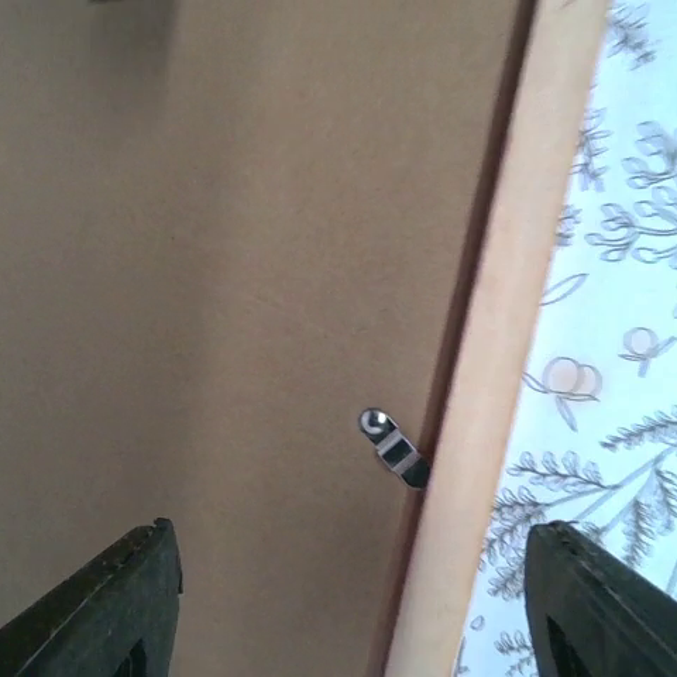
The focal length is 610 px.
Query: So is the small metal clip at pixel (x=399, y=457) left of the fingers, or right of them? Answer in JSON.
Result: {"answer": "right"}
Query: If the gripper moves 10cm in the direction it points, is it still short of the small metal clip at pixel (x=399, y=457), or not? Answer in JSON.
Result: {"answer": false}
